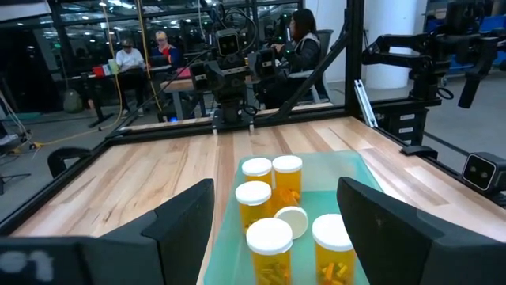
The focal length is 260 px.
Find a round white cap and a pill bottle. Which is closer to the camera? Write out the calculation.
Round white cap: at (287, 163), depth ~ 39.2 cm
Pill bottle: at (269, 232), depth ~ 25.4 cm
Comparison: 25.4 < 39.2
Closer: pill bottle
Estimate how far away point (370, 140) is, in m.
0.62
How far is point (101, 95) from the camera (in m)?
3.81
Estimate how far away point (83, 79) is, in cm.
368.1
